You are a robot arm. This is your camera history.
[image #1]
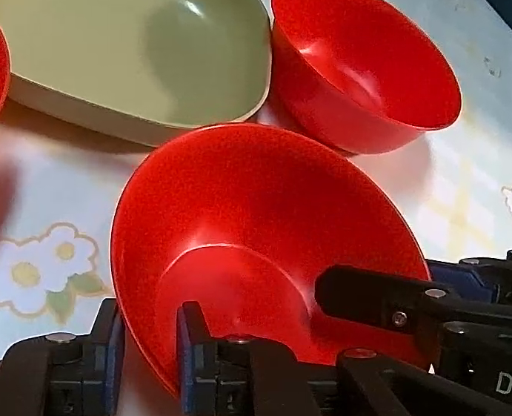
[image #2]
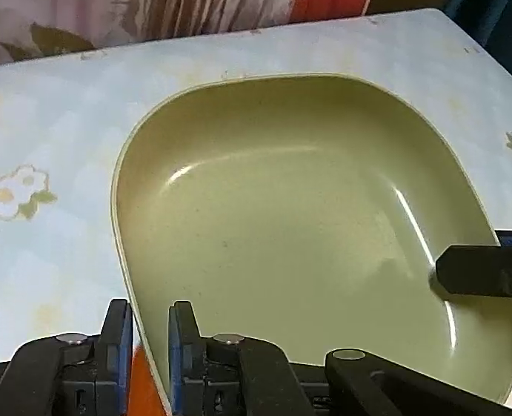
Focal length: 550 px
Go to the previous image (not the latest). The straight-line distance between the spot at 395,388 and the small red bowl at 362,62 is 26.7 centimeters.
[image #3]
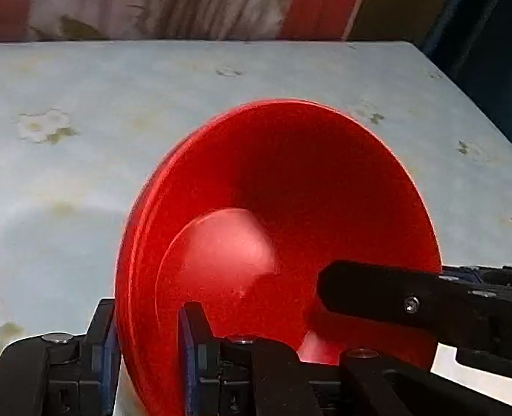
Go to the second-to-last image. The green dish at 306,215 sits 21.1 centimeters from the camera.
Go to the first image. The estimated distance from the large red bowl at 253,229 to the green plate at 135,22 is 13.4 centimeters.
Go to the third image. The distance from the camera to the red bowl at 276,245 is 21.7 centimeters.
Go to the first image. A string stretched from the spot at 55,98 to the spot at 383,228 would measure 13.1 centimeters.
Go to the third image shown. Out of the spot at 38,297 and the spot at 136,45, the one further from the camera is the spot at 136,45.
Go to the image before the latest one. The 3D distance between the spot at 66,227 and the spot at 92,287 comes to 4.0 centimeters.
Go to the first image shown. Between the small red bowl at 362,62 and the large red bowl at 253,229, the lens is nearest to the large red bowl.
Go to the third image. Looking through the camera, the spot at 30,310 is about 24.2 centimeters away.
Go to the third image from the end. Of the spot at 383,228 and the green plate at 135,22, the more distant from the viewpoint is the green plate at 135,22.
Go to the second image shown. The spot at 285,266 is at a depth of 20.0 centimeters.
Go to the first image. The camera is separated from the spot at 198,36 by 27.9 centimeters.
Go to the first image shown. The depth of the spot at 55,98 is 19.3 centimeters.
